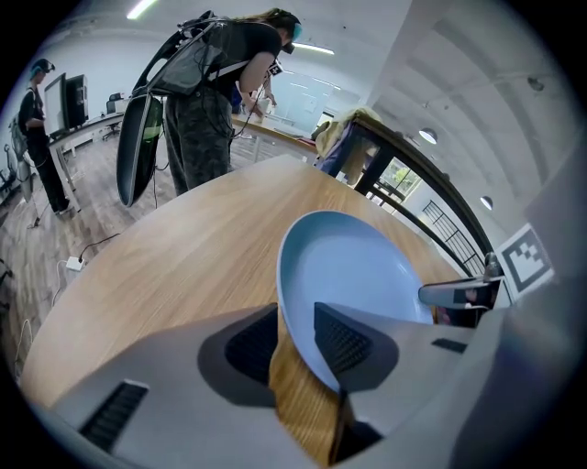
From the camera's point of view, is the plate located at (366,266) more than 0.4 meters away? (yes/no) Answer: no
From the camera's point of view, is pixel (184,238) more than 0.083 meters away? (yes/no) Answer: yes
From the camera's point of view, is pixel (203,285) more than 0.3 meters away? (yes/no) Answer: no
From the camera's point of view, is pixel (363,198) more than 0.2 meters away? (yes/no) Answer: yes
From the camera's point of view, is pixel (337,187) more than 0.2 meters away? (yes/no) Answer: yes
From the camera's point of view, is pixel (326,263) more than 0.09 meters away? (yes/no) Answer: yes
